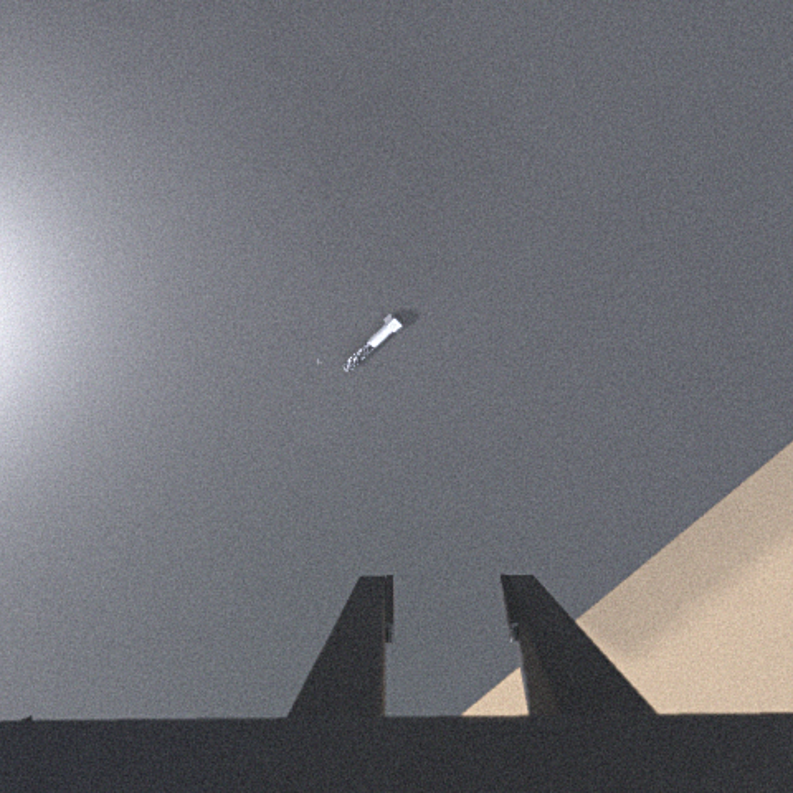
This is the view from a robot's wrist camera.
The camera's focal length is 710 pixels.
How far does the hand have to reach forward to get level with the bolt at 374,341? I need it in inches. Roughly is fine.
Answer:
10 in
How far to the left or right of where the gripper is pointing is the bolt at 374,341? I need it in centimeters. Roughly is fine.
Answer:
left by 2 cm
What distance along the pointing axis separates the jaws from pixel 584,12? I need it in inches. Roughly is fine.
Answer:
10 in
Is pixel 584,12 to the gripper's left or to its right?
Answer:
right
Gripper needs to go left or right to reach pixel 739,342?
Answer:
right
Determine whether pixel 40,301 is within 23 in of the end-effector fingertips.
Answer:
yes
